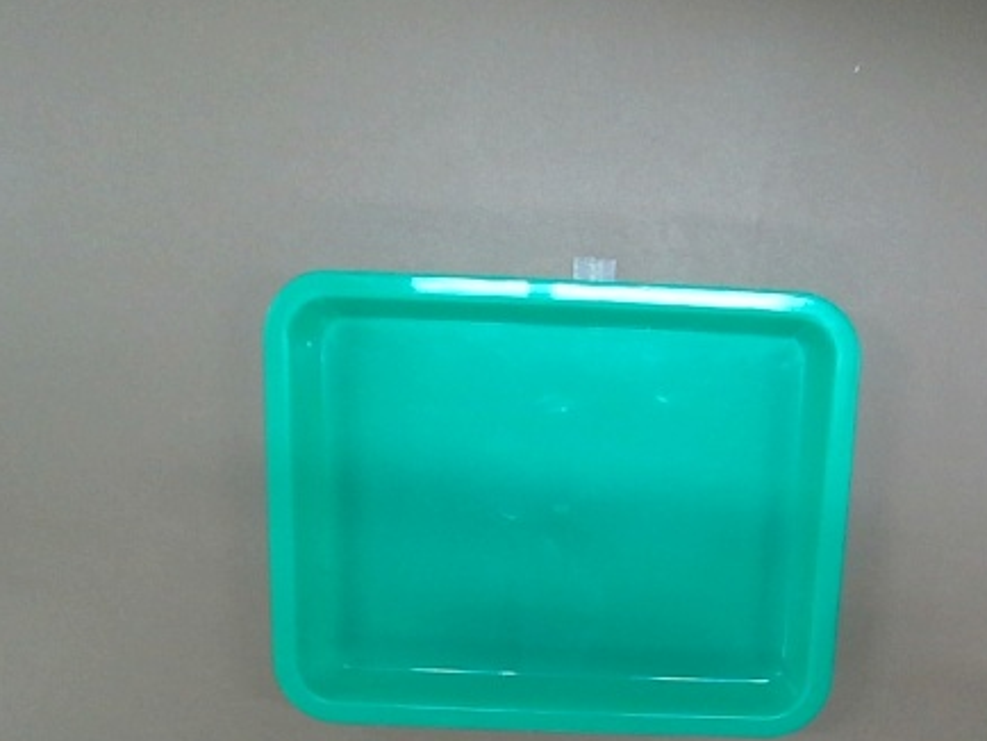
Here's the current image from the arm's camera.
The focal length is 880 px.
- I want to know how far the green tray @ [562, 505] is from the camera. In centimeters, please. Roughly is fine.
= 54
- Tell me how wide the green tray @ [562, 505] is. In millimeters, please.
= 332
